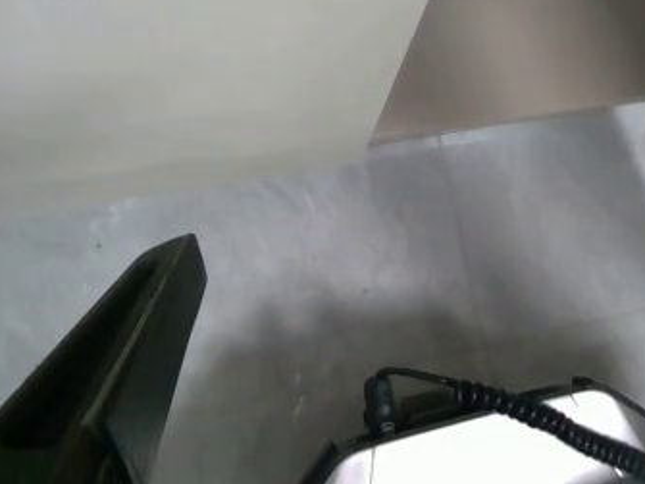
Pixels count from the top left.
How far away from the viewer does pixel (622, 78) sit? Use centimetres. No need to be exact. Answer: Around 65 centimetres.
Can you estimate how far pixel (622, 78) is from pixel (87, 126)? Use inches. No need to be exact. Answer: 21 inches or so.
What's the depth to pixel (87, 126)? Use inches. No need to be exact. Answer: Close to 17 inches.
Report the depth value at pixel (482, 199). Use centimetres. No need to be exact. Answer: Close to 75 centimetres.
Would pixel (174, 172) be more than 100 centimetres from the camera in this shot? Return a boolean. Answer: False
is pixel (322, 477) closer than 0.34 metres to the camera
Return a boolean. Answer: False
